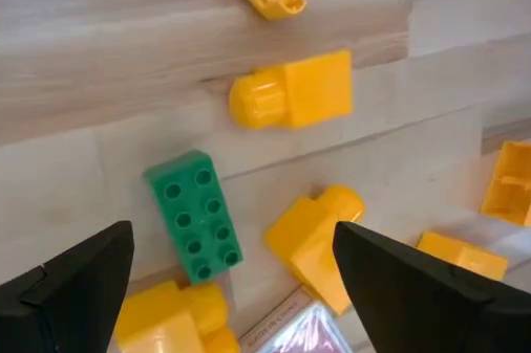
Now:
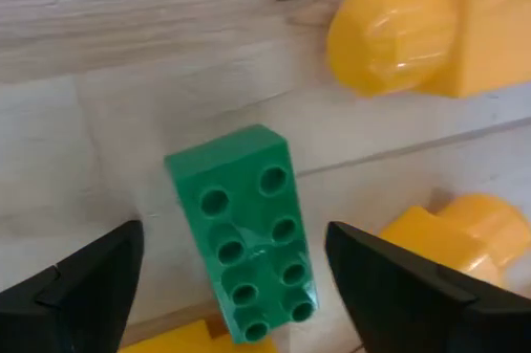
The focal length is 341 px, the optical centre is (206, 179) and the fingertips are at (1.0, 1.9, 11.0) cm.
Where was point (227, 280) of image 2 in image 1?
[183, 239]
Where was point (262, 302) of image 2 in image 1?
[207, 254]
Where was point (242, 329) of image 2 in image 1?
[196, 271]
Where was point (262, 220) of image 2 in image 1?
[200, 200]
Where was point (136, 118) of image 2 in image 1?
[126, 149]
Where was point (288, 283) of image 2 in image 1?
[220, 239]
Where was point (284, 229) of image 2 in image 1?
[215, 206]
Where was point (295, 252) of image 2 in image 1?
[222, 220]
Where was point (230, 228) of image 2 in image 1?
[182, 206]
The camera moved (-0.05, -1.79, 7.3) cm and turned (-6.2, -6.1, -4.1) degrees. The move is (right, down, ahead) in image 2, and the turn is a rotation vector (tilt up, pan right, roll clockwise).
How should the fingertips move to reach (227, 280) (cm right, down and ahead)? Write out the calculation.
Same point in image 1: (183, 239)
Lens distortion: small
Corrected for the turn = (183, 239) rotated by (6.2, 6.1, 4.1) degrees = (217, 201)
Parallax in y = 201 - 280 = -79 px
Pixels from centre = 201 - 179 = 22 px
Depth = (focal length * move down - pixels from centre * move ahead) / parallax = (341 * (-1.79) - 22 * 7.3) / (-79) = (-610.39 - 160.6) / (-79) = -770.99 / (-79) = 9.8 cm
Right of the camera = (x - centre x) * depth / focal length = (227 - 206) * 9.8 / 341 = 0.6 cm
Down from the camera = (y - centre y) * depth / focal length = (280 - 179) * 9.8 / 341 = 2.9 cm
From the fingertips = (right, down, depth) - fingertips = (0.6, 2.9, 9.8) - (1.0, 1.9, 11.0) = (-0.4, 1.0, -1.2) cm
Between the fingers? yes
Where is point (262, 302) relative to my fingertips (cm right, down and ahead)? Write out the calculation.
Same point in image 1: (207, 254)
Lens distortion: small
Corrected for the turn = (207, 254) rotated by (6.2, 6.1, 4.1) degrees = (239, 218)
Parallax in y = 218 - 302 = -84 px
Pixels from centre = 218 - 179 = 39 px
Depth = (focal length * move down - pixels from centre * move ahead) / parallax = (341 * (-1.79) - 39 * 7.3) / (-84) = (-610.39 - 284.7) / (-84) = -895.09 / (-84) = 10.7 cm
Right of the camera = (x - centre x) * depth / focal length = (262 - 206) * 10.7 / 341 = 1.8 cm
Down from the camera = (y - centre y) * depth / focal length = (302 - 179) * 10.7 / 341 = 3.9 cm
From the fingertips = (right, down, depth) - fingertips = (1.8, 3.9, 10.7) - (1.0, 1.9, 11.0) = (0.8, 2.0, -0.3) cm
Between the fingers? maybe
